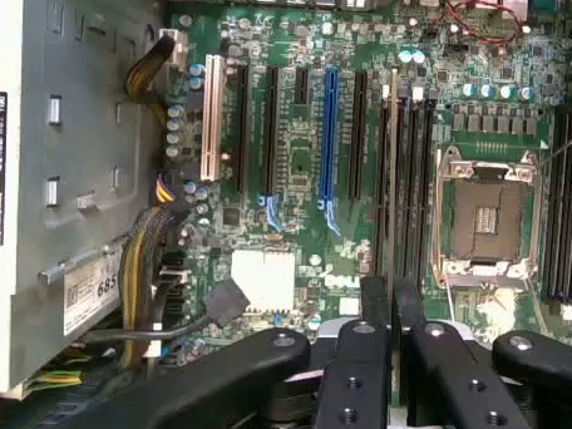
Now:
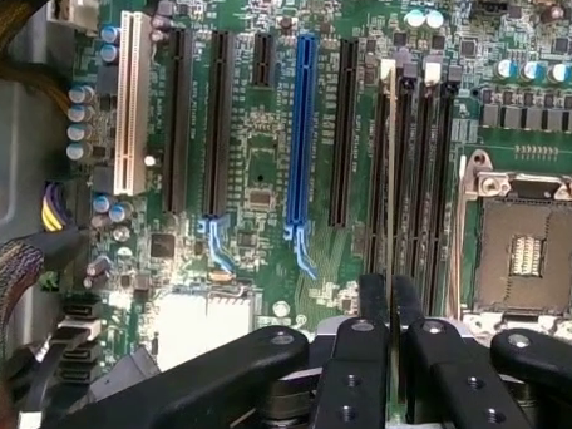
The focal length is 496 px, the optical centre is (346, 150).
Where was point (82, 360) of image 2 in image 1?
[176, 297]
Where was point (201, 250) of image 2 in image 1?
[258, 219]
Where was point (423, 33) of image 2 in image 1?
[411, 66]
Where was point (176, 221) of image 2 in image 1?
[240, 199]
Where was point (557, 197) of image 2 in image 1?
[506, 178]
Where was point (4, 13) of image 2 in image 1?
[149, 63]
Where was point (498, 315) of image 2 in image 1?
[467, 262]
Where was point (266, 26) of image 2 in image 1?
[303, 63]
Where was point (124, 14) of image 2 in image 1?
[208, 57]
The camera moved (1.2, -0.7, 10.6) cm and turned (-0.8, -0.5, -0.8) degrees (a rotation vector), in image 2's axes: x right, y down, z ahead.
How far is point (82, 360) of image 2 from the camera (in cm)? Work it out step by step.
Same point in image 1: (176, 297)
Lens distortion: small
Without the rotation = (176, 297) rotated by (0.8, 0.5, 0.8) degrees = (180, 287)
Parallax in x = 180 − 82 = 98 px
Pixels from centre = 180 − 346 = -166 px
Depth = (focal length × move right − pixels from centre × move ahead) / parallax = (496 × 1.2 − (-166) × 10.6) / 98 = (595.2 − (-1759.6)) / 98 = 2354.8 / 98 = 24.0 cm
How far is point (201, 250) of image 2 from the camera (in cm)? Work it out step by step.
Same point in image 1: (258, 219)
Lens distortion: small
Without the rotation = (258, 219) rotated by (0.8, 0.5, 0.8) degrees = (262, 211)
Parallax in x = 262 − 201 = 61 px
Pixels from centre = 262 − 346 = -84 px
Depth = (focal length × move right − pixels from centre × move ahead) / parallax = (496 × 1.2 − (-84) × 10.6) / 61 = (595.2 − (-890.4)) / 61 = 1485.6 / 61 = 24.4 cm
